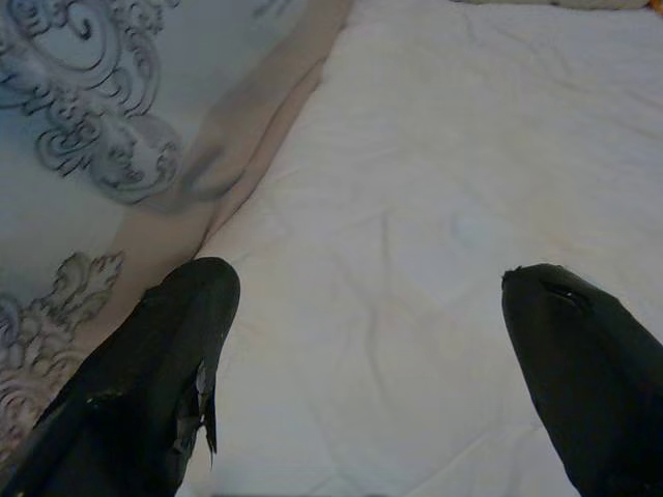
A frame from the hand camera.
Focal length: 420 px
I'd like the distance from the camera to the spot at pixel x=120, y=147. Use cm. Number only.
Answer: 28.1
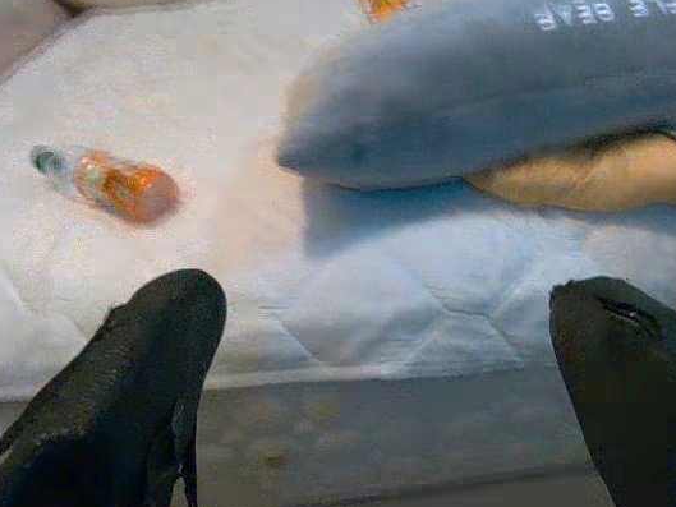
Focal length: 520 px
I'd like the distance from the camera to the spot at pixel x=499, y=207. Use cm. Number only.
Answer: 47.2
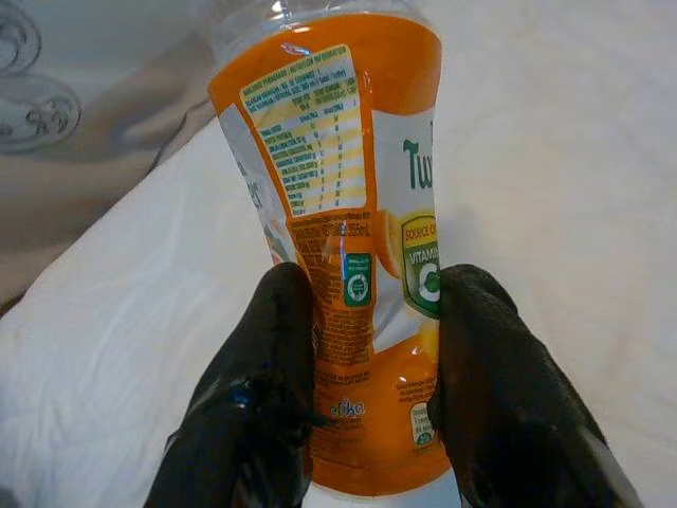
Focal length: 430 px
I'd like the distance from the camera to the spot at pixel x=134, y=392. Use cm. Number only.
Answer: 26.4
